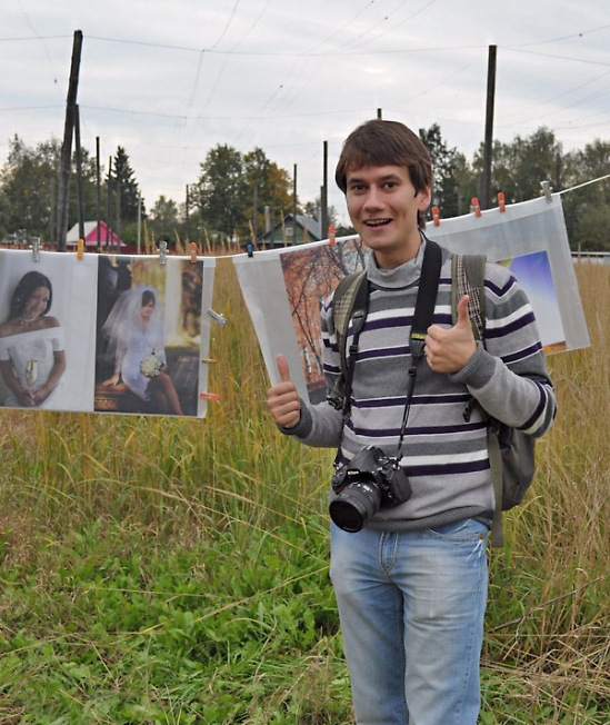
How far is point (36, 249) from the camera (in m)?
3.787
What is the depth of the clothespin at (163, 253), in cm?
379.9
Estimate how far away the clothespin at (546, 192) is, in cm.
360.0
